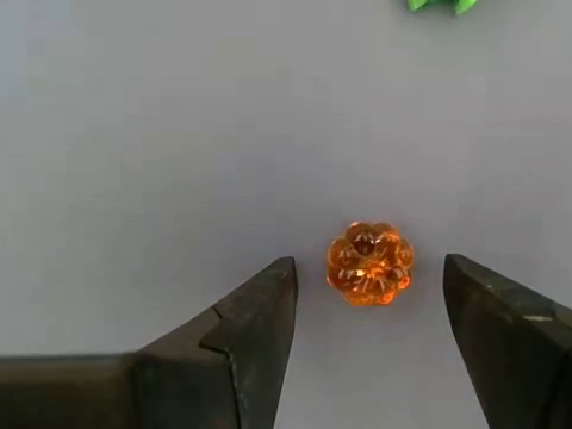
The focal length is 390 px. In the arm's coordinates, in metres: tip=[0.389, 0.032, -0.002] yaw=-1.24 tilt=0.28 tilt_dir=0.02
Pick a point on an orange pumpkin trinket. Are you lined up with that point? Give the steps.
Orange pumpkin trinket: pixel (370, 263)
Spot straight below the gripper: (368, 279)
Gap right in the image: about -0.002 m
Gap up in the image: about 0.006 m
Image right, in the arm's axes = (cos(yaw), sin(yaw)) = (cos(-1.24), sin(-1.24)) = (0.325, -0.946)
Image up, in the arm's axes = (-sin(yaw), cos(yaw)) = (0.946, 0.325)
Move = gap right * image right + gap up * image up = -0.002 * (0.325, -0.946) + 0.006 * (0.946, 0.325) = (0.005, 0.004) m
New position = tip + move = (0.389, 0.032) + (0.005, 0.004) = (0.394, 0.036) m
Distance to move = sqrt(0.005^2 + 0.004^2) = 0.006 m
Lined up (within 0.02 m)? 0.006 < 0.02, so yes
